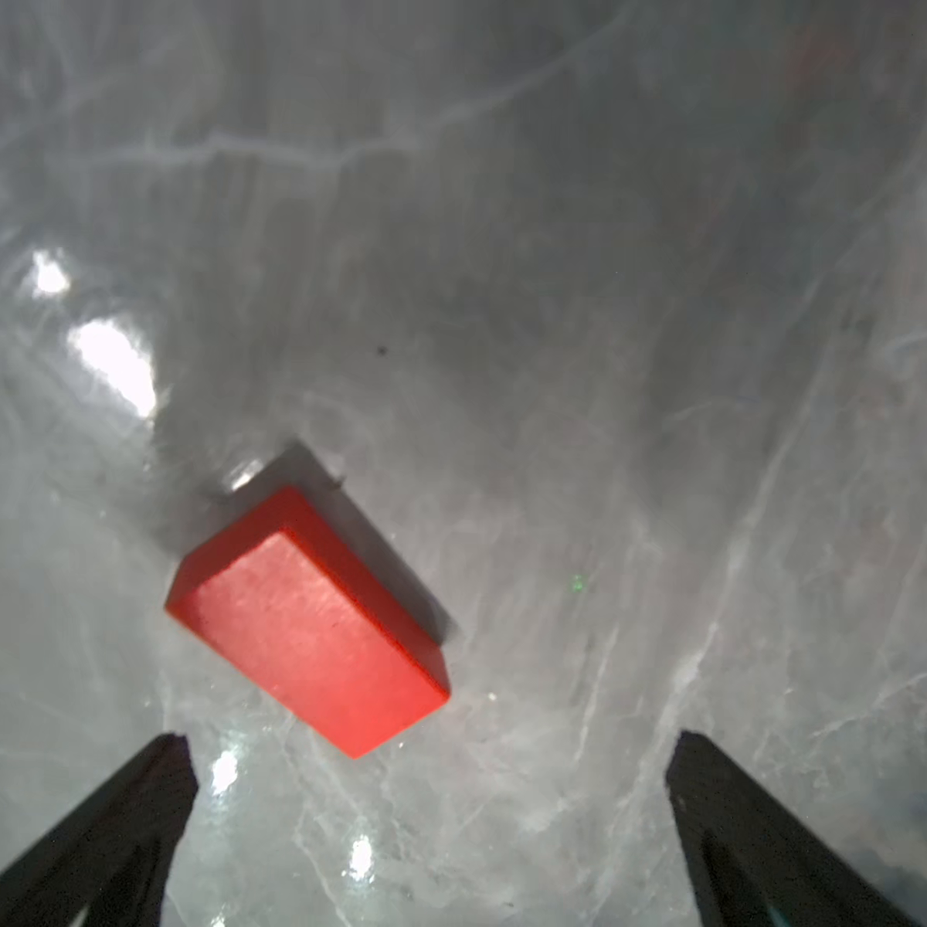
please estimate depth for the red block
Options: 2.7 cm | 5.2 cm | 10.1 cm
10.1 cm

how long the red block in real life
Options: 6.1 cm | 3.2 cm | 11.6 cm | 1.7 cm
6.1 cm

